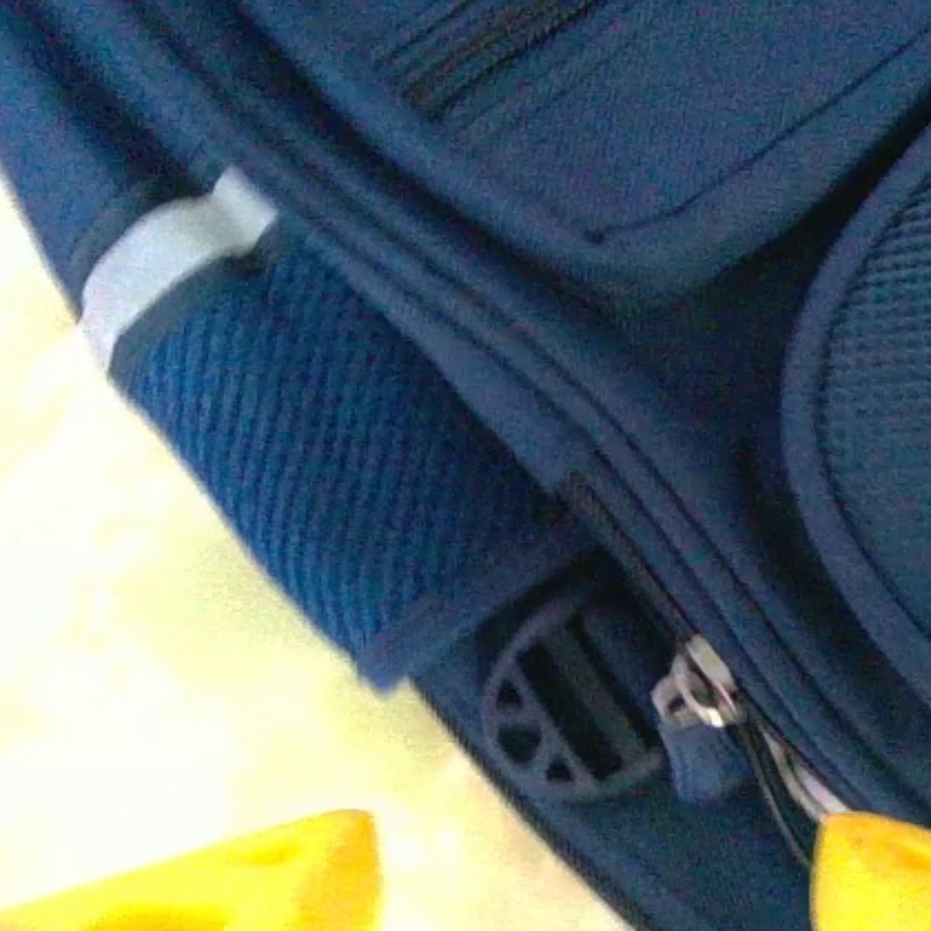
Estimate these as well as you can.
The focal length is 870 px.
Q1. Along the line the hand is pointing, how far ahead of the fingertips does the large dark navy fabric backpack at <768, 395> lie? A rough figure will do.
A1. 5cm

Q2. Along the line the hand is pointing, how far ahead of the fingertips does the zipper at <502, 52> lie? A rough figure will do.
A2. 7cm

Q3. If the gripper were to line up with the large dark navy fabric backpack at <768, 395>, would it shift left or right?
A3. right

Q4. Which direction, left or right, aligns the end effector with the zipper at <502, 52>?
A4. left

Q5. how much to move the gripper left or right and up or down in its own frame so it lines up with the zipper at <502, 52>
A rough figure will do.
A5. left: 1cm / up: 7cm

